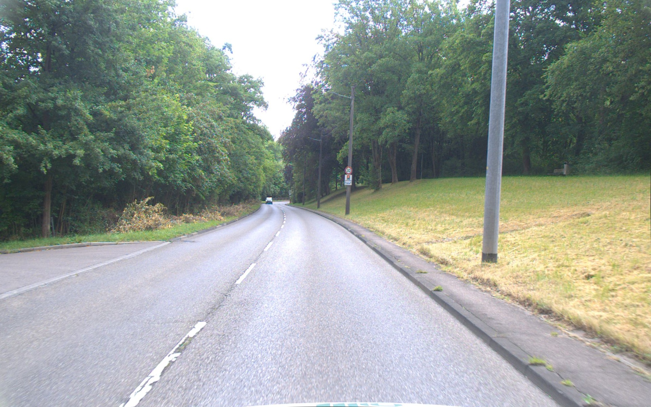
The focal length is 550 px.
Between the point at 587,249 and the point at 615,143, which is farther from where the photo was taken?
the point at 615,143

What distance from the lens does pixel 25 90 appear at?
17.0 meters

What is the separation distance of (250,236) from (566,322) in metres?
16.1

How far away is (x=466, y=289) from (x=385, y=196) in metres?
43.7

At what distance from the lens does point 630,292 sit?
743 centimetres

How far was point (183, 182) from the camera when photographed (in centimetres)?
3085

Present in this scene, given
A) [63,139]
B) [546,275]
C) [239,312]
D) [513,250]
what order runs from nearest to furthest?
[239,312]
[546,275]
[513,250]
[63,139]

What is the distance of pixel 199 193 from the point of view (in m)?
39.5

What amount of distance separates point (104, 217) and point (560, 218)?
755 inches

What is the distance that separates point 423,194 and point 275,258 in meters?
28.1

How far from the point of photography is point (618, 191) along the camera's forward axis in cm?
2010

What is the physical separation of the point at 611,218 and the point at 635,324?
9.36 m

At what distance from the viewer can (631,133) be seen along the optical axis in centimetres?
3060

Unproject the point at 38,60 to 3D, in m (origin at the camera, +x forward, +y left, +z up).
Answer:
(18.97, 10.11, 4.62)

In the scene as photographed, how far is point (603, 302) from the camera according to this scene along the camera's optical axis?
7037 mm

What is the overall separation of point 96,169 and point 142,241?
4241mm

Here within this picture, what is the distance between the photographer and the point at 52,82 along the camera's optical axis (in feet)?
59.7

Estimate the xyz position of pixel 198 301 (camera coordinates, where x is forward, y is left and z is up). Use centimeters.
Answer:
(824, 199, -145)

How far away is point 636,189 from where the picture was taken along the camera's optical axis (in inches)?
779

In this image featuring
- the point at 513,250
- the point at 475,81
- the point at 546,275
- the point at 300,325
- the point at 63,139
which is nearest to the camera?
the point at 300,325

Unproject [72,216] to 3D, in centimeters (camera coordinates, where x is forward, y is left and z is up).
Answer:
(2251, 1062, -66)

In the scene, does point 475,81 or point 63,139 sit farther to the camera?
point 475,81

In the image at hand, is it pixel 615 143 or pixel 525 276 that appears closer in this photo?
pixel 525 276
